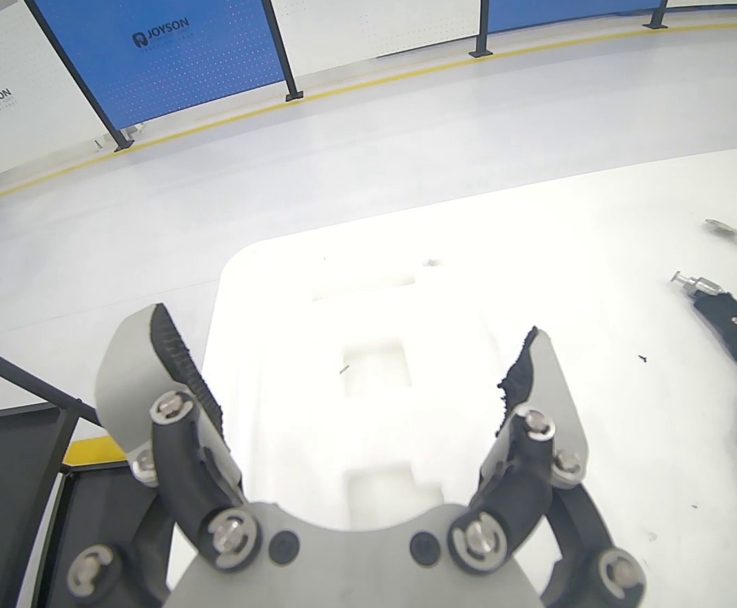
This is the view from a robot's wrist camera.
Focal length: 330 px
Query: Please tell me the depth of pixel (699,70) as seen from the camera. [meters]
Result: 1.9 meters.
Query: I'd like the distance from the camera to pixel (248,169). [meters]
Result: 1.9 meters.
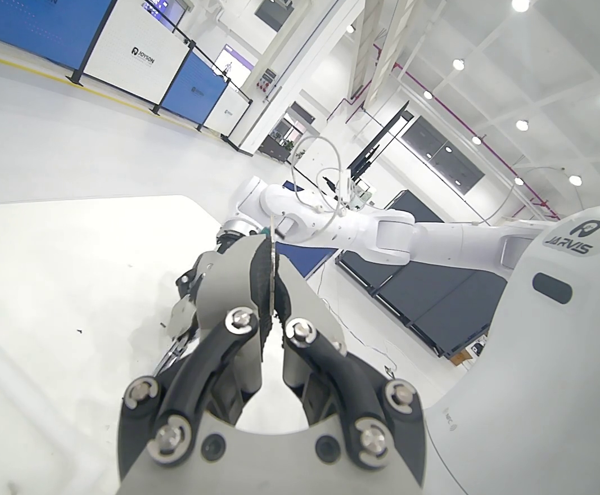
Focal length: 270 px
Query: Please tell me the depth of pixel (229,13) as seen from the camera. [meters]
Result: 5.5 meters.
Query: I'd like the distance from the camera to pixel (504,99). [meters]
Result: 5.1 meters.
